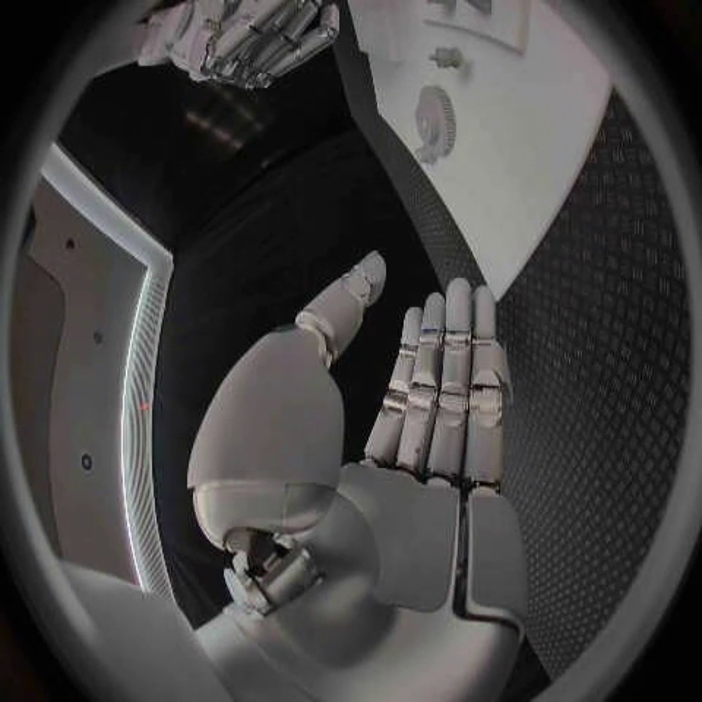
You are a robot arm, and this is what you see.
lens-to-point at 506,476 distance ... 19.6 centimeters
lens-to-point at 477,250 distance ... 17.6 centimeters
lens-to-point at 240,215 distance ... 121.7 centimeters
lens-to-point at 186,361 distance ... 92.3 centimeters
lens-to-point at 208,357 distance ... 90.0 centimeters
lens-to-point at 239,239 distance ... 113.0 centimeters
depth at the point at 408,135 ... 22.4 centimeters
straight-line distance the point at 506,476 to the point at 239,239 ... 154.9 centimeters
